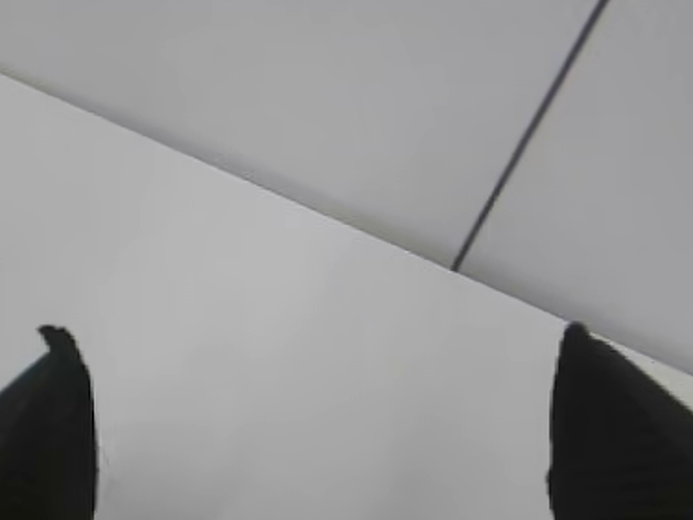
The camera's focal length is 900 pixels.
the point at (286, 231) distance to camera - 47.2cm
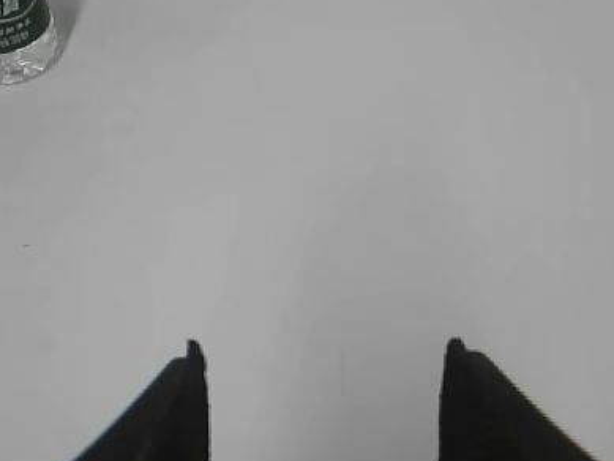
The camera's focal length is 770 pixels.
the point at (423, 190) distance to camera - 42.5cm
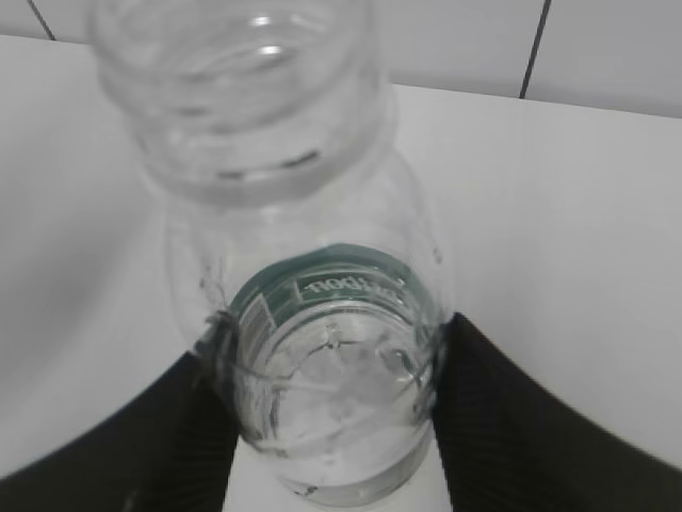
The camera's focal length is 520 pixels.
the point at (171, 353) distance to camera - 30.9cm
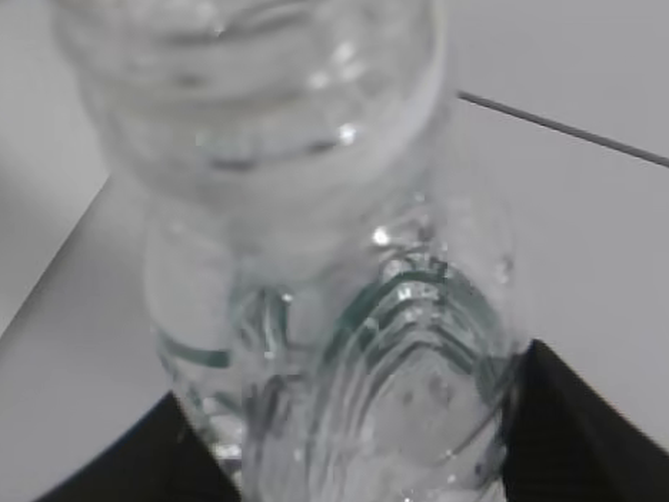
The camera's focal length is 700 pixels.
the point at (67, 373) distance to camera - 43.4cm
